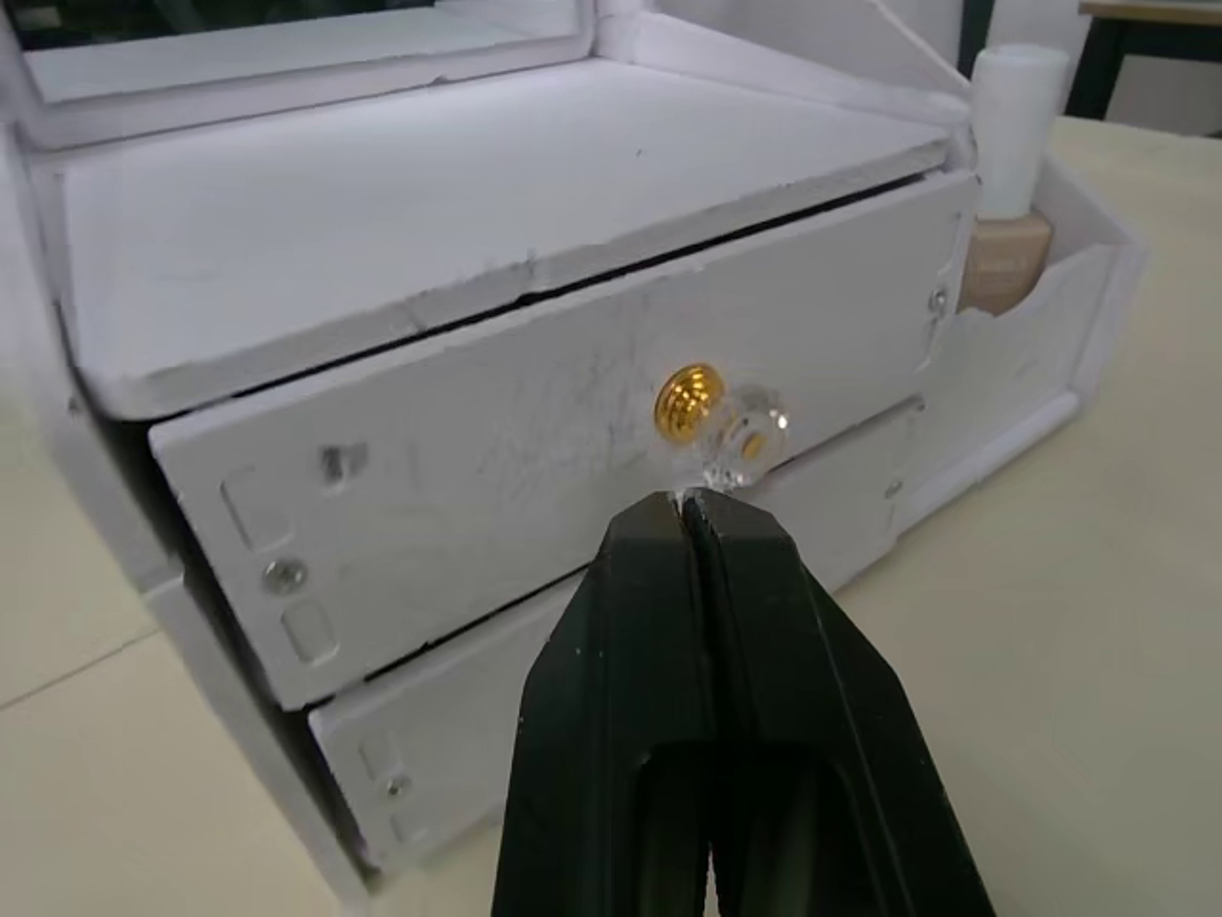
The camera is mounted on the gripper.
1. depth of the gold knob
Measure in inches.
5.0 inches
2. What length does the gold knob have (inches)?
0.6 inches
